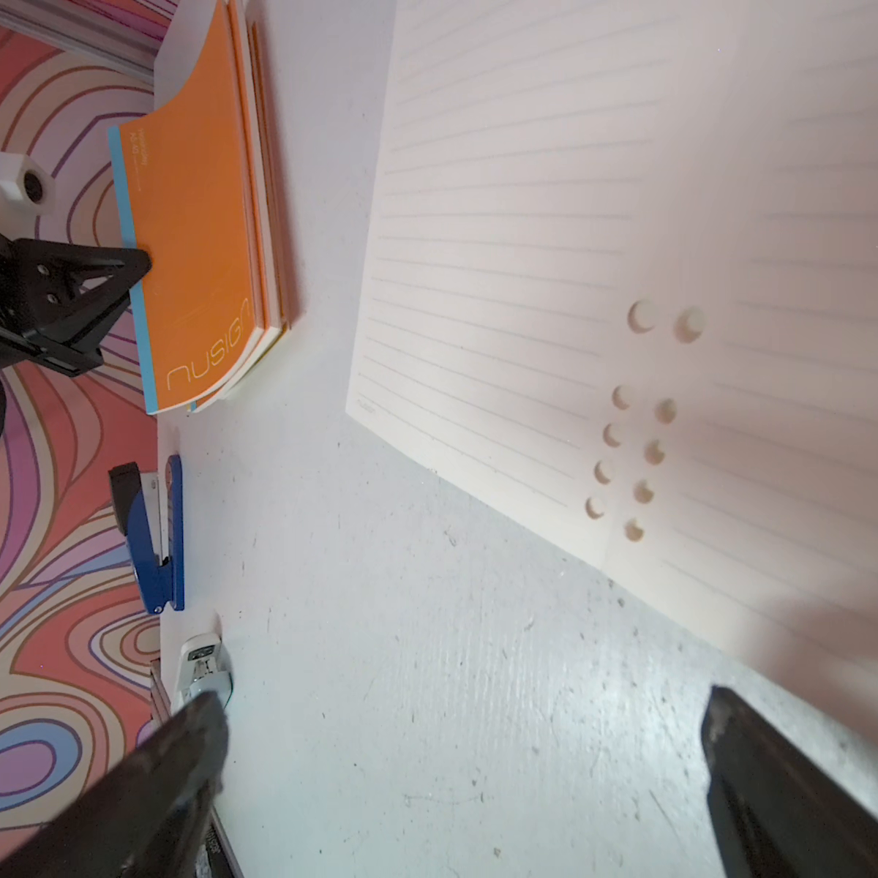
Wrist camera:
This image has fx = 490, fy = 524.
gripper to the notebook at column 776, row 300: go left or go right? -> I'd say right.
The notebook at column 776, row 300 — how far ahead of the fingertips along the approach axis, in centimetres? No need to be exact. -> The notebook at column 776, row 300 is 4 cm ahead.
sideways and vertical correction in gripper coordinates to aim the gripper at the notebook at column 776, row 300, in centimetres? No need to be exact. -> Go 6 cm right and 7 cm up.
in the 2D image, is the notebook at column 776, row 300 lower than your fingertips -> No.
